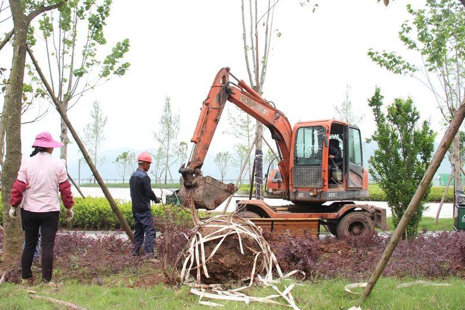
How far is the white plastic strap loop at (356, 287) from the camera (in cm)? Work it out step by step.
Endpoints: (344, 287), (366, 287)
Actual size ≈ 24.8 cm
Size in the image = 366 - 344 = 22 px
Focal length ≈ 430 px
Depth = focal length · actual size / size in the image = 430 · 24.8 / 22 = 484.7 cm
